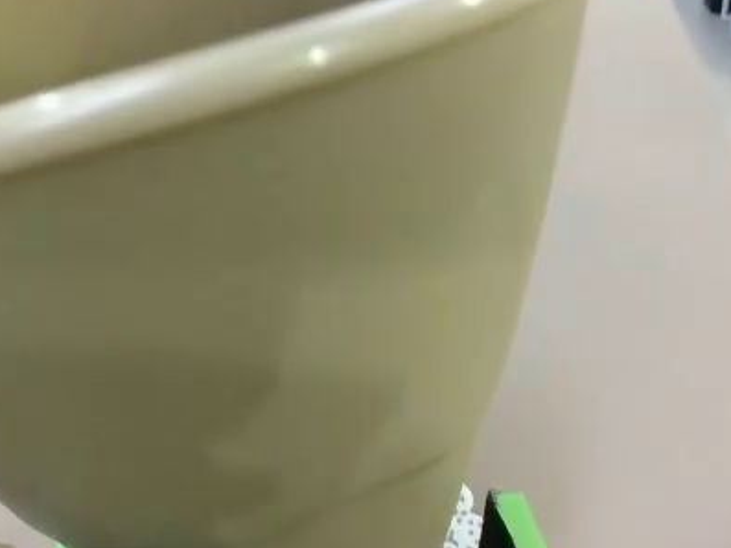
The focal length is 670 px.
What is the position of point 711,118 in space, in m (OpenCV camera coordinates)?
(0.185, -0.084, 0.316)

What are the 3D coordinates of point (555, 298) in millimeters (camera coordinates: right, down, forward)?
(67, 8, 229)

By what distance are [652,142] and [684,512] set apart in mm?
191

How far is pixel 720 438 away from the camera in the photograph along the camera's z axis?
0.604 feet

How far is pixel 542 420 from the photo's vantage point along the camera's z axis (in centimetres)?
19.4

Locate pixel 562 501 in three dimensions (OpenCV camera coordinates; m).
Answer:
(0.056, 0.062, 0.174)

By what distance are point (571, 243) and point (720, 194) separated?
3.42 inches

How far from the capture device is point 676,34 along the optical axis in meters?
0.396

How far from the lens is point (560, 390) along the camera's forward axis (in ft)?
0.661

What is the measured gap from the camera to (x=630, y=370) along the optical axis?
0.205 metres

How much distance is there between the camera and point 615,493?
0.174 meters

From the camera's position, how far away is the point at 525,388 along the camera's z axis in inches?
7.97

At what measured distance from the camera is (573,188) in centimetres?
27.6

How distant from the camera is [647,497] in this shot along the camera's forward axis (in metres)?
0.172
